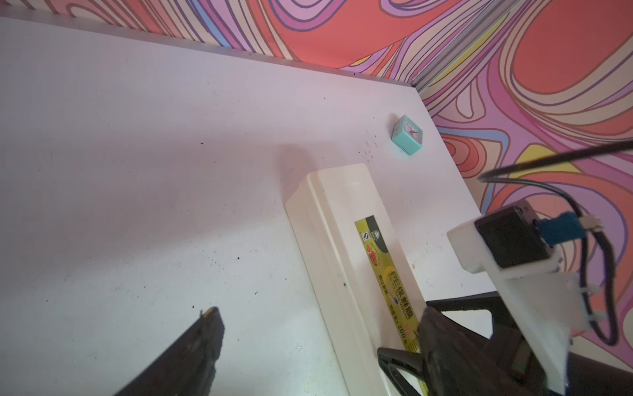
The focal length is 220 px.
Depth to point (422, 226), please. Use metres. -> 0.412 m
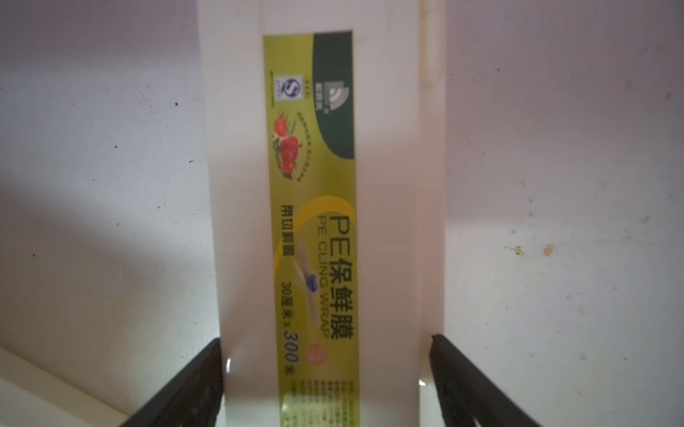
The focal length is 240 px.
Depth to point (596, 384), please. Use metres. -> 0.182 m
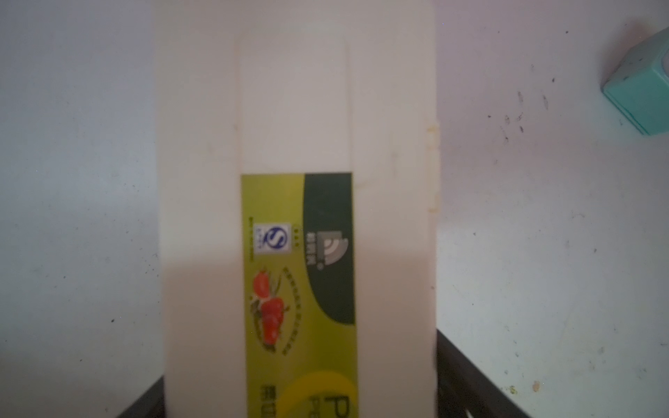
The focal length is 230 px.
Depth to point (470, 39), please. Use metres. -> 0.213 m
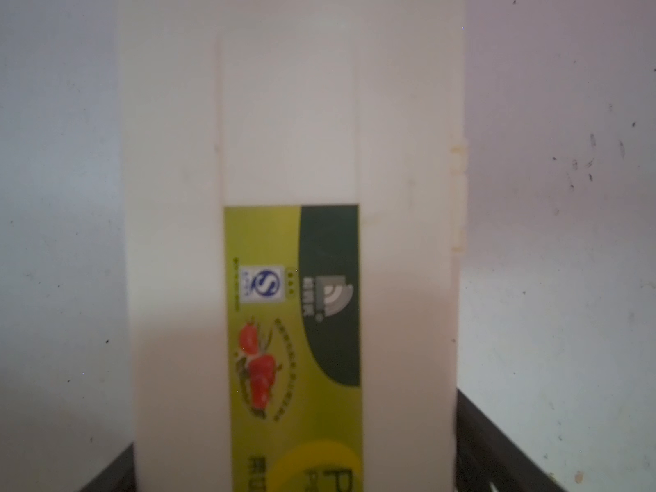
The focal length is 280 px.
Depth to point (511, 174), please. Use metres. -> 0.208 m
